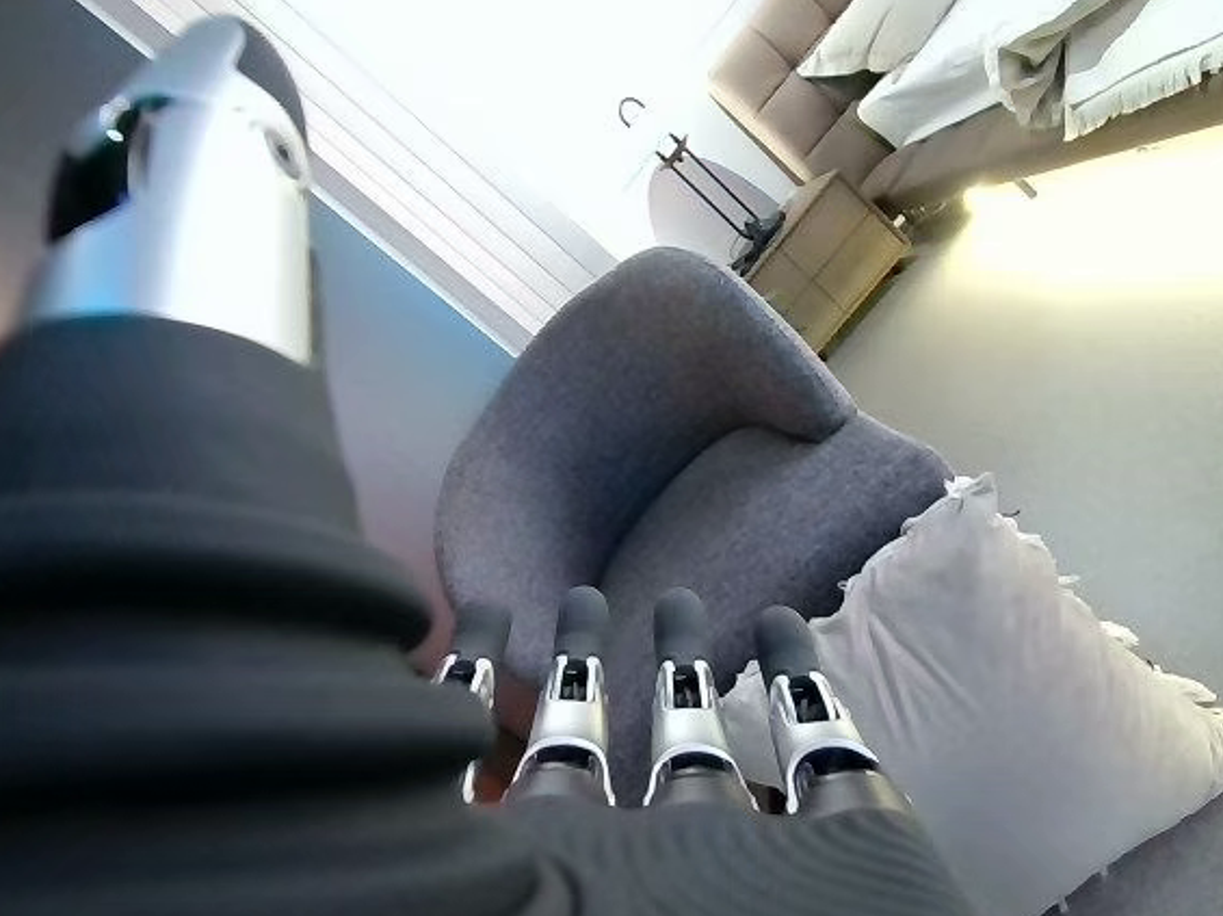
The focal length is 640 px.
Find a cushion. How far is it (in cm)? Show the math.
Pixel: (1042, 750)
Endpoints: (910, 523), (1130, 847)
Apparent size = √((1130 - 910)² + (847 - 523)²) = 392 px
True size ≈ 36.7 cm
Depth = focal length × true size / apparent size = 640 × 36.7 / 392 = 59.9 cm
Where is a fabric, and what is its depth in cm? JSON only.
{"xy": [879, 31], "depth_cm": 180.4}
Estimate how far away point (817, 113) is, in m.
2.125
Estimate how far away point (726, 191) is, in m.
2.168
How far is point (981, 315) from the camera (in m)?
1.436
